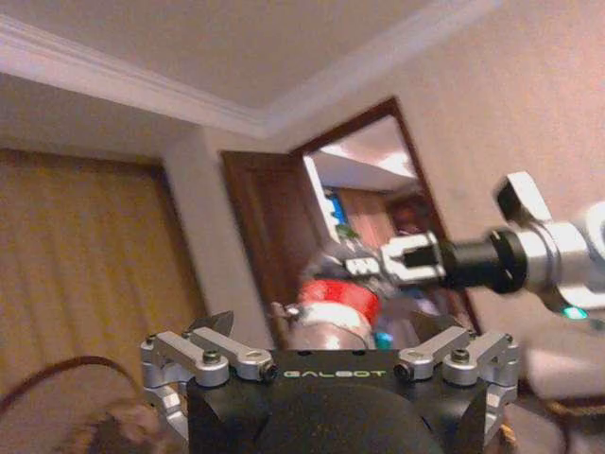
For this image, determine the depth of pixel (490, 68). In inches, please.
~77 inches
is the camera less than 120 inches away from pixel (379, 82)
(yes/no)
yes
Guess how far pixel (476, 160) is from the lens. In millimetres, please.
~2025 millimetres
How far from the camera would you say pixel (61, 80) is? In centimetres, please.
~157 centimetres
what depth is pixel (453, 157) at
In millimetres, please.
~2086 millimetres
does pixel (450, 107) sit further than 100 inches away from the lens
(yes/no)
no
